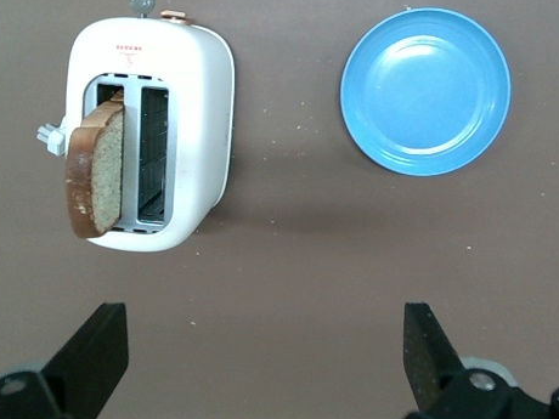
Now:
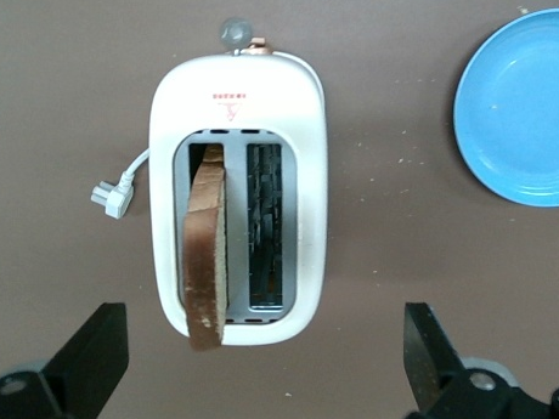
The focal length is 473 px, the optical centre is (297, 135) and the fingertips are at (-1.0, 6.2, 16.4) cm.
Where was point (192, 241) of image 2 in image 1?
[76, 146]
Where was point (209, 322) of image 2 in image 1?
[85, 209]
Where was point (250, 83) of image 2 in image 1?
[147, 39]
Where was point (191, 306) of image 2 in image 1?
[70, 195]
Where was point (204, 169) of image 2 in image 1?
[106, 104]
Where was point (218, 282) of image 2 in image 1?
[95, 181]
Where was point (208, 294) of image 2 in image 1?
[84, 186]
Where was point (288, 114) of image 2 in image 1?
[175, 67]
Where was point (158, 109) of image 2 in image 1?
[75, 55]
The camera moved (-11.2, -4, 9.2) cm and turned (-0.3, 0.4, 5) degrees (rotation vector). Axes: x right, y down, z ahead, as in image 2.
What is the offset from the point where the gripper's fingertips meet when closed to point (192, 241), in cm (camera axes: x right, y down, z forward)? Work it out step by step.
Same point in image 1: (76, 146)
Lens distortion: small
Without the rotation = (76, 146) rotated by (0.3, -0.4, -5) degrees = (74, 163)
Shift in x = 74 - 192 = -118 px
Pixels from centre = 74 - 297 = -223 px
Depth = (focal length * move right - pixels from centre * move ahead) / shift = (473 * (-11.2) - (-223) * 9.2) / (-118) = (-5297.6 - (-2051.6)) / (-118) = -3246 / (-118) = 27.5 cm
Right of the camera = (x - centre x) * depth / focal length = (192 - 297) * 27.5 / 473 = -6.1 cm
Down from the camera = (y - centre y) * depth / focal length = (241 - 135) * 27.5 / 473 = 6.2 cm
Offset = (right, down, depth) - fingertips = (-6.1, 6.2, 27.5) - (-1.0, 6.2, 16.4) = (-5.1, 0.0, 11.1) cm
Would closing now pinch that exact spot? no
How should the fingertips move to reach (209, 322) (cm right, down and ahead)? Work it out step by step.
Same point in image 1: (85, 209)
Lens distortion: small
Without the rotation = (85, 209) rotated by (0.3, -0.4, -5) degrees = (88, 225)
Shift in x = 88 - 209 = -121 px
Pixels from centre = 88 - 297 = -209 px
Depth = (focal length * move right - pixels from centre * move ahead) / shift = (473 * (-11.2) - (-209) * 9.2) / (-121) = (-5297.6 - (-1922.8)) / (-121) = -3374.8 / (-121) = 27.9 cm
Right of the camera = (x - centre x) * depth / focal length = (209 - 297) * 27.9 / 473 = -5.2 cm
Down from the camera = (y - centre y) * depth / focal length = (322 - 135) * 27.9 / 473 = 11.0 cm
Offset = (right, down, depth) - fingertips = (-5.2, 11.0, 27.9) - (-1.0, 6.2, 16.4) = (-4.2, 4.8, 11.5) cm
Would closing now pinch that exact spot? no
